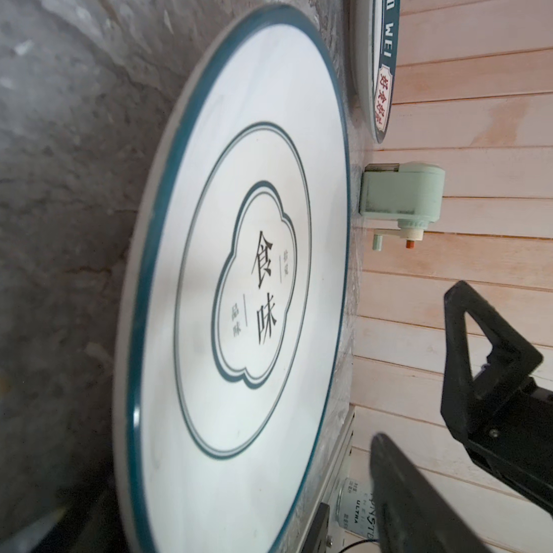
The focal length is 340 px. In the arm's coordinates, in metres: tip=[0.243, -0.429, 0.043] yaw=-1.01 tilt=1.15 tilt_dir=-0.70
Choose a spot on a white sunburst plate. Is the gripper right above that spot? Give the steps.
White sunburst plate: at (232, 307)
Where the gripper would land: (183, 433)
Gap right in the picture ≈ 0.034 m
Gap up in the picture ≈ 0.027 m
Picture right, in the arm's axes = (cos(yaw), sin(yaw)) = (cos(-1.01), sin(-1.01)) = (0.532, -0.847)
Picture up, in the arm's axes = (-sin(yaw), cos(yaw)) = (0.847, 0.532)
Move = gap right · picture right + gap up · picture up = 0.034 · (0.532, -0.847) + 0.027 · (0.847, 0.532) = (0.041, -0.014) m
Goal = tip + move = (0.243, -0.429) + (0.041, -0.014) = (0.284, -0.443) m
Length of the move = √(0.041² + (-0.014)²) = 0.043 m
Lined up (within 0.02 m)? 0.043 ≥ 0.02, so no
